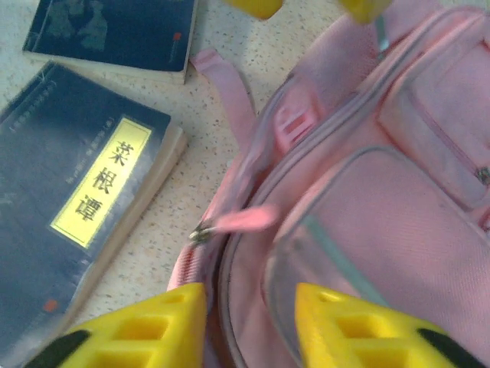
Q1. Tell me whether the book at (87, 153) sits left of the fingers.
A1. yep

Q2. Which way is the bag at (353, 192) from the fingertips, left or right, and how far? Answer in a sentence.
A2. I'd say 68mm right.

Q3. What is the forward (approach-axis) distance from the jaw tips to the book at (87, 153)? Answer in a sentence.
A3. The book at (87, 153) is 137mm ahead.

